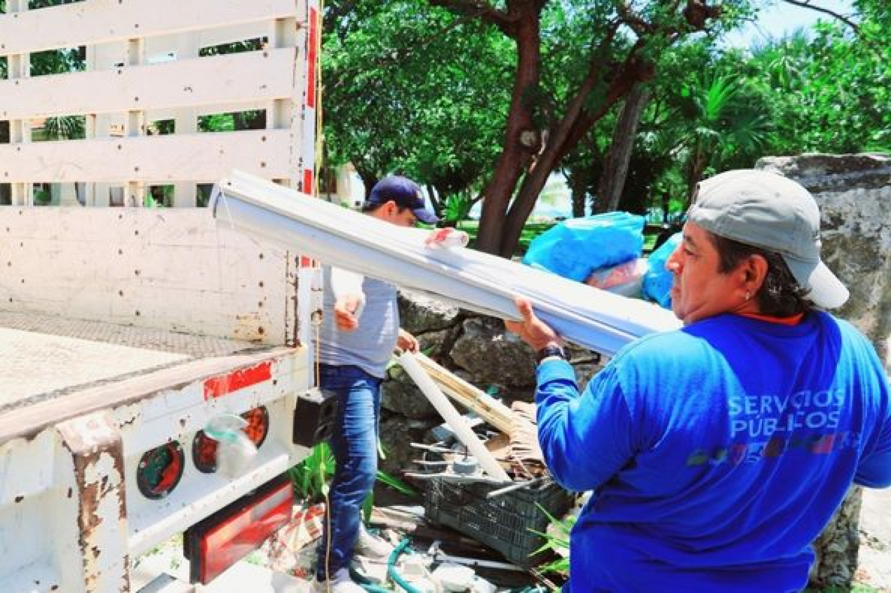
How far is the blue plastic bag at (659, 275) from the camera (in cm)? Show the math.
Opposite edges: (677, 232), (665, 308)
Physical size ≈ 26.4 cm
Size in pixels = sqrt((677 - 665)^2 + (308 - 232)^2) = 77 px
Focal length ≈ 720 px
Depth = focal length * physical size / size in pixels = 720 * 26.4 / 77 = 246.9 cm
